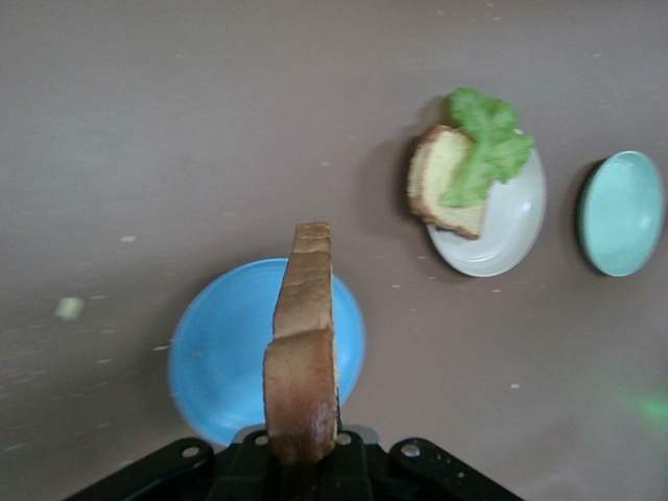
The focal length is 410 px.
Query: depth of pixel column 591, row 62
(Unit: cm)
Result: 59.5
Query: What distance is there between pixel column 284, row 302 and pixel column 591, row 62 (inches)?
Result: 27.0
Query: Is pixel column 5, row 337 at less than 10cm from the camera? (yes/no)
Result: no
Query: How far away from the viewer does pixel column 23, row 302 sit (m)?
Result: 0.330
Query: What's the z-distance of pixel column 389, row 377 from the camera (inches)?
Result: 19.7
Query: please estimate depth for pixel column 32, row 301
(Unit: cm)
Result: 33.3
